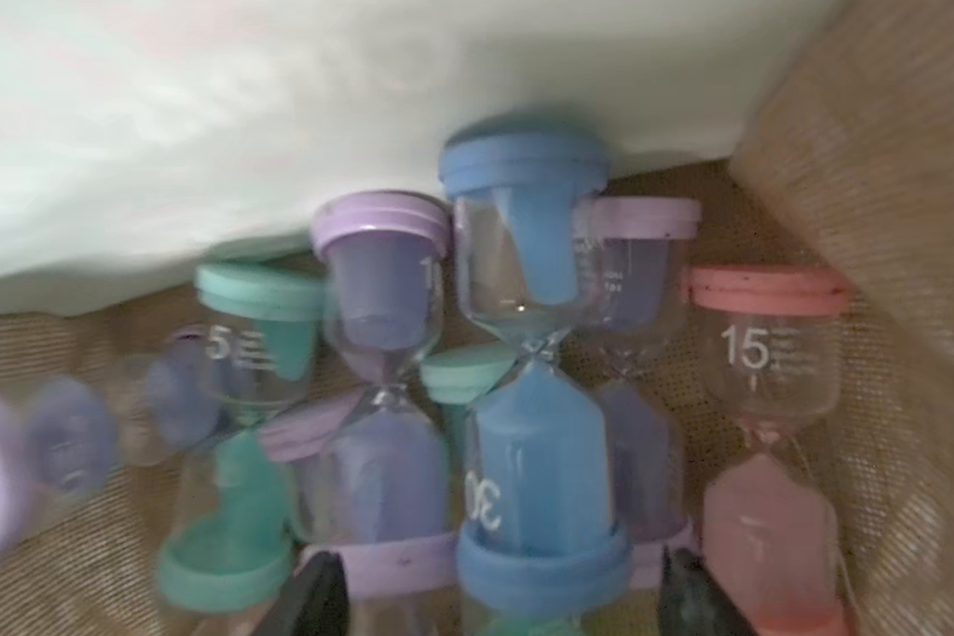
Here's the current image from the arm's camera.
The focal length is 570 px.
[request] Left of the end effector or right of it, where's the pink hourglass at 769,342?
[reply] Right
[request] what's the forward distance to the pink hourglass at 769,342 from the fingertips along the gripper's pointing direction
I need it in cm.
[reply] 6.2cm
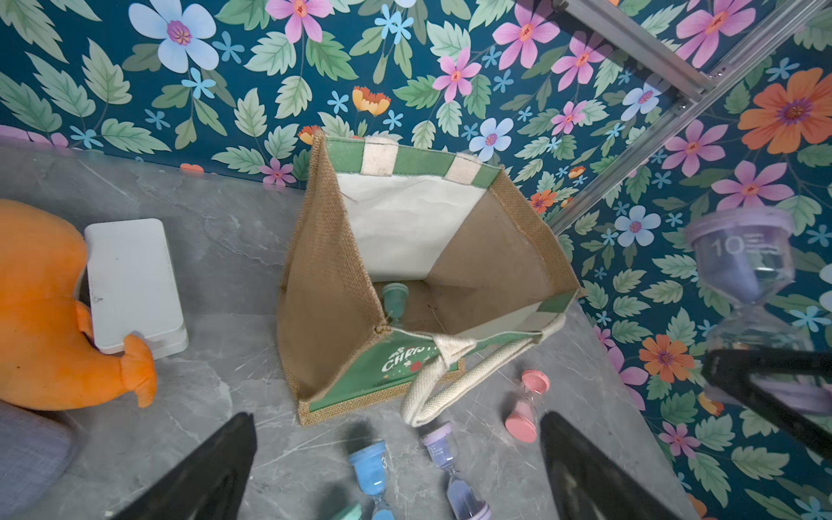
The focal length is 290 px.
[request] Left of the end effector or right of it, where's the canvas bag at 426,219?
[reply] Right
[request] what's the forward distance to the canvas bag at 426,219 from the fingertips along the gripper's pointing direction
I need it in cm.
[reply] 32.7cm
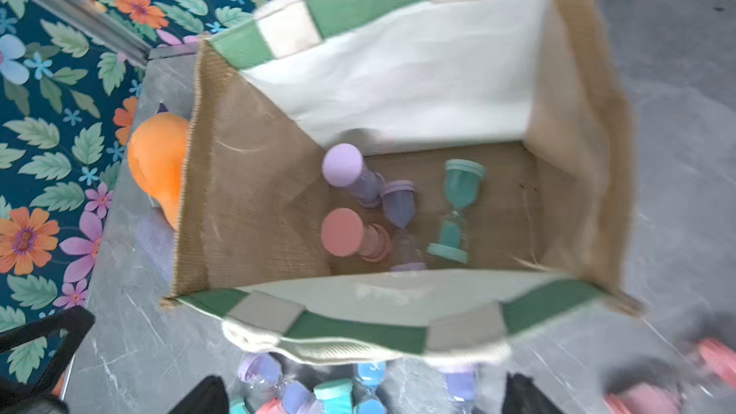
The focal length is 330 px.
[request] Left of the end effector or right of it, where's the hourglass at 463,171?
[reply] Right
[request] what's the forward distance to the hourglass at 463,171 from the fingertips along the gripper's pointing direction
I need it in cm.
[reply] 27.9cm
